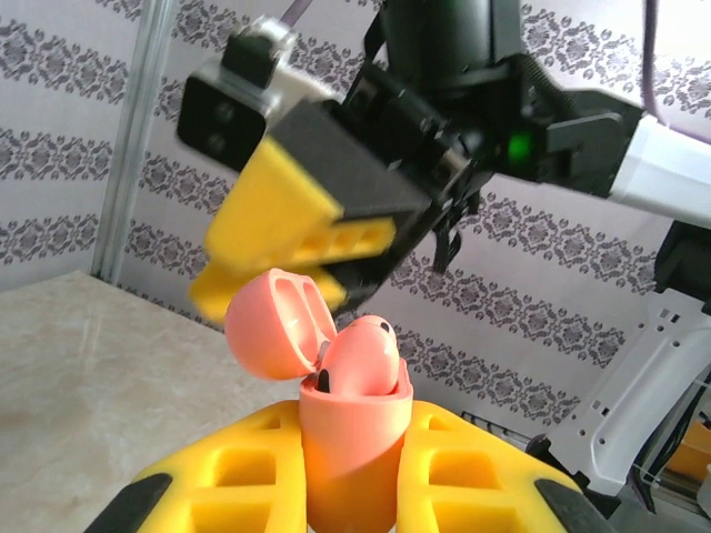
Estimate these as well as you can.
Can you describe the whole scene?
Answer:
Yellow gripper fingers at the bottom hold a small pink case with its lid open and a pink earbud-like piece inside. Another robot arm, mostly black with yellow fingers, reaches in from above. Behind them are a pale marbled surface and light walls with bands of grey floral pattern.
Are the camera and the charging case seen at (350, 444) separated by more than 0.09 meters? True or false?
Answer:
false
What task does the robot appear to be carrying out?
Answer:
Handling an open earbud case
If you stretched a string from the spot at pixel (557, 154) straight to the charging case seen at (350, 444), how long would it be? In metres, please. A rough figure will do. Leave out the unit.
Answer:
0.22
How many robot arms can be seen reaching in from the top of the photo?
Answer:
Just one
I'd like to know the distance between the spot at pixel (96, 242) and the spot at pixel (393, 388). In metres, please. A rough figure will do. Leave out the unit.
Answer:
0.88
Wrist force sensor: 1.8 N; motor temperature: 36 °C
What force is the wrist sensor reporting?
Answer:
The wrist force sensor reports 1.8 N.
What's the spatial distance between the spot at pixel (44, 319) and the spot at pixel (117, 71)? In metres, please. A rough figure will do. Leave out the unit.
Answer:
0.41
